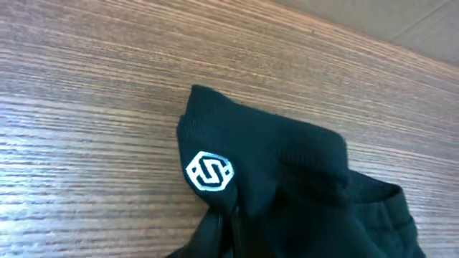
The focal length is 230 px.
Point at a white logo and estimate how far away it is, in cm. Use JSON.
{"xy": [211, 180], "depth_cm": 9.8}
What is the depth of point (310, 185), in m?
0.117
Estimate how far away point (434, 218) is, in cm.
14.9
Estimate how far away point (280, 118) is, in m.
0.124
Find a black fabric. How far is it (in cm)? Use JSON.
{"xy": [297, 208], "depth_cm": 11.3}
